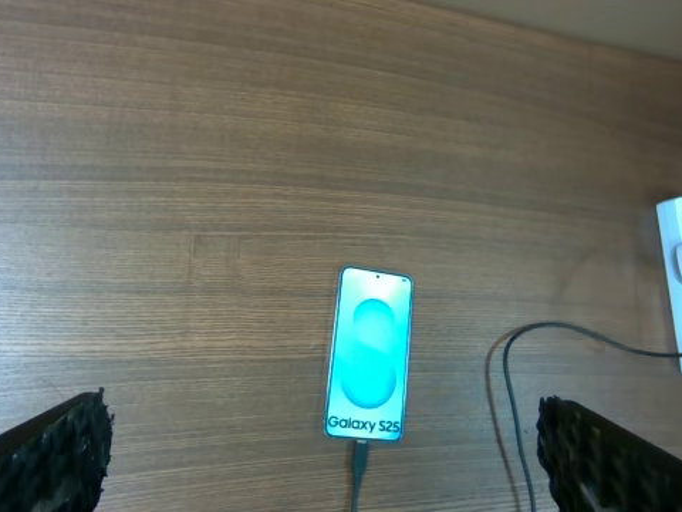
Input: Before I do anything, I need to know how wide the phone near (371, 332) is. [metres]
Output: 0.07 m
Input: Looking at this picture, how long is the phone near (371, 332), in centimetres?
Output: 14 cm
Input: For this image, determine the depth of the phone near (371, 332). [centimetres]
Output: 41 cm
